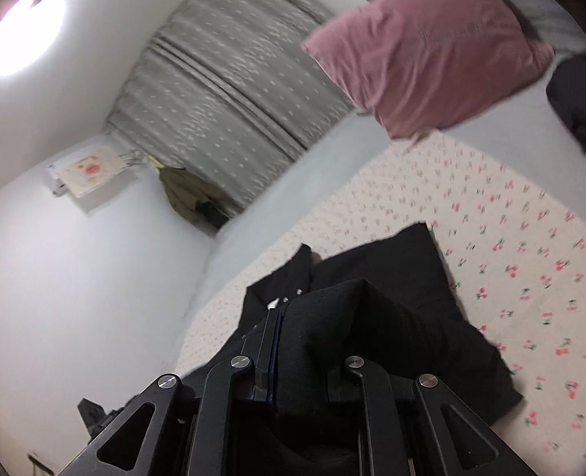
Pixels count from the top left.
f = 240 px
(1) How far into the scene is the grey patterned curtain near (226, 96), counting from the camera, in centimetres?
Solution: The grey patterned curtain near (226, 96) sits 203.3 centimetres from the camera.
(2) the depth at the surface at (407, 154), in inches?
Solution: The surface at (407, 154) has a depth from the camera of 20.7 inches.
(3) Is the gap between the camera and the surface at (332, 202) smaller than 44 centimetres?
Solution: No
